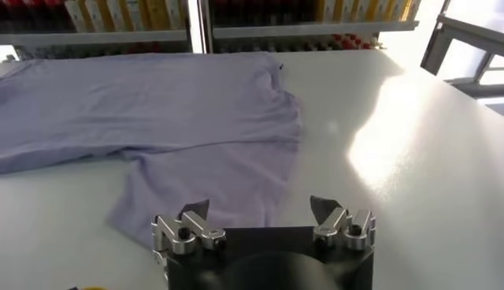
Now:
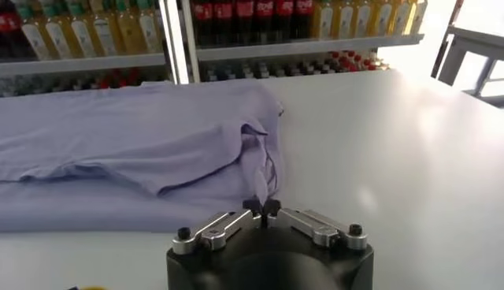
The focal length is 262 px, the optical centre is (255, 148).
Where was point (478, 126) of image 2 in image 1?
[422, 90]
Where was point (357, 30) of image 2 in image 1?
[358, 15]
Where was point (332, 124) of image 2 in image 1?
[319, 84]
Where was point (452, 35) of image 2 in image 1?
[441, 23]
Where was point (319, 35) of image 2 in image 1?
[323, 19]
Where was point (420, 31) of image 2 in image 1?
[415, 19]
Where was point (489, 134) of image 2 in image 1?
[427, 95]
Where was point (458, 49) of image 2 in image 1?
[445, 36]
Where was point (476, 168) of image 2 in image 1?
[408, 113]
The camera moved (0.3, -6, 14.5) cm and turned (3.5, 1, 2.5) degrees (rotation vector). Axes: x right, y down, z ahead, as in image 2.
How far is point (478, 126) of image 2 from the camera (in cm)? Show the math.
In image 1: (422, 90)
Lens distortion: small
Without the rotation = (422, 90) rotated by (-3.5, -1, -2.5) degrees = (411, 100)
Disparity in x = 411 − 478 = -67 px
Pixels from centre = 411 − 255 = 156 px
Depth = (focal length × move right − pixels from centre × move ahead) / disparity = (262 × 0.3 − 156 × 14.5) / (-67) = (78.6 − 2262) / (-67) = -2183.4 / (-67) = 32.6 cm
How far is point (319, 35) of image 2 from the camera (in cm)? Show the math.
In image 1: (323, 19)
Lens distortion: small
Without the rotation = (323, 19) rotated by (-3.5, -1, -2.5) degrees = (311, 36)
Disparity in x = 311 − 319 = -8 px, too small to triangulate
Depth ≈ 97.2 cm
